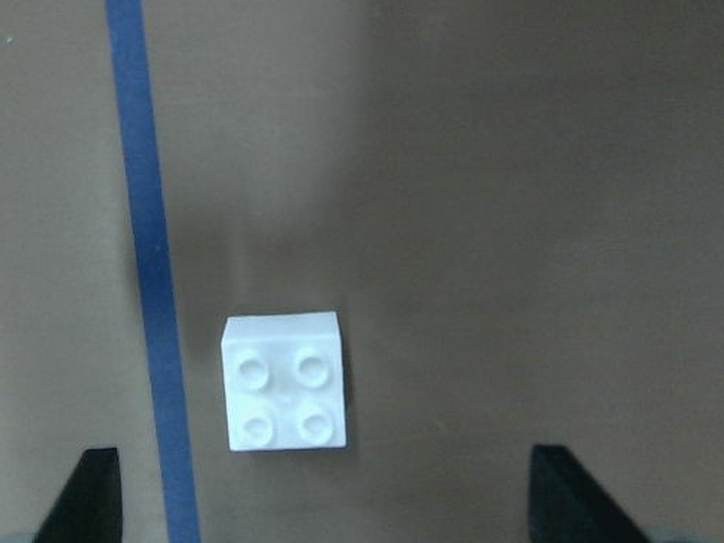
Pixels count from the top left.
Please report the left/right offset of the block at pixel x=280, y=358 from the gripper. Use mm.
Compared with the fingertips, the block at pixel x=280, y=358 sits off to the side by 11 mm left.
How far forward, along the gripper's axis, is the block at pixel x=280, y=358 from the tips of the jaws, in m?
Along where the gripper points, the separation between its tips and the block at pixel x=280, y=358 is 0.02 m.
